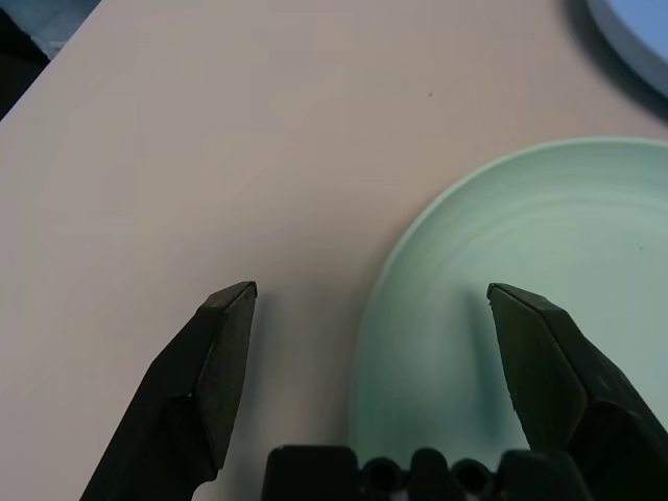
| farther from viewpoint pixel x=86, y=438 vs pixel x=367, y=125 | pixel x=367, y=125 |
| depth at pixel x=50, y=109 (millimetres) | 193 |
| pixel x=635, y=267 distance from viewpoint (millimetres) | 160 |
| range pixel x=635, y=267 to pixel x=476, y=165 (millimetres) | 74 |
| pixel x=415, y=243 depth (millimetres) | 155 |
| distance camera to pixel x=511, y=204 (millimetres) | 166 |
| pixel x=476, y=165 camera distance (millimetres) | 178 |
